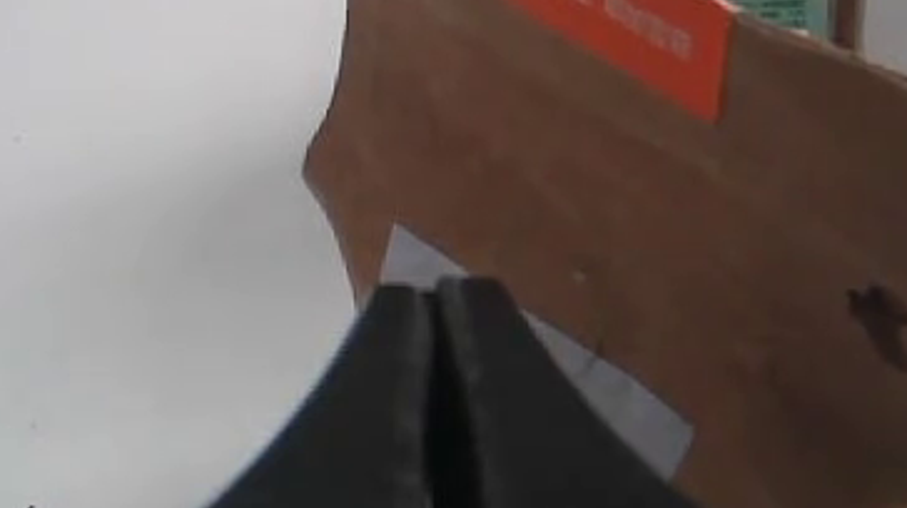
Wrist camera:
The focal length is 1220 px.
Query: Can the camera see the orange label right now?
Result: Yes.
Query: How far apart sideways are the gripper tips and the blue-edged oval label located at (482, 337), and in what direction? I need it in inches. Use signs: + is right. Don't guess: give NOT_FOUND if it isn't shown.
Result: NOT_FOUND
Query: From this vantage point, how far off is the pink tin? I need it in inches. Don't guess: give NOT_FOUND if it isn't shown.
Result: NOT_FOUND
